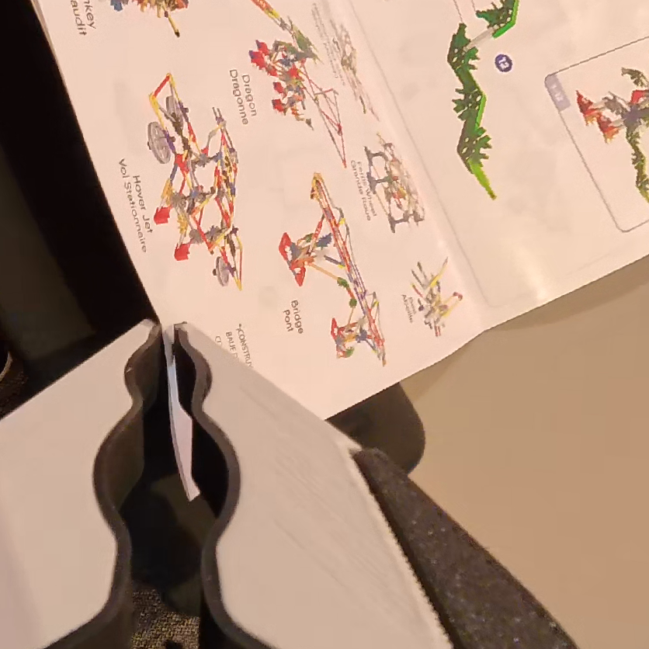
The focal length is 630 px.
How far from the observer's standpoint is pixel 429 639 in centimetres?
6.9

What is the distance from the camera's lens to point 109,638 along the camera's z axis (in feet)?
0.20

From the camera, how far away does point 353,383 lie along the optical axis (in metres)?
0.20

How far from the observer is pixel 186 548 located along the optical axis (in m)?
0.17

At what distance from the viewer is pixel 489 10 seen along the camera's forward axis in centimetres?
27.1

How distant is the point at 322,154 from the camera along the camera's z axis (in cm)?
21.1

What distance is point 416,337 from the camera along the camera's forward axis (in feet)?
0.74

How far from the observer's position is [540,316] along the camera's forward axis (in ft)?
0.86

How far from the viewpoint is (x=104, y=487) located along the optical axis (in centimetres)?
8.1
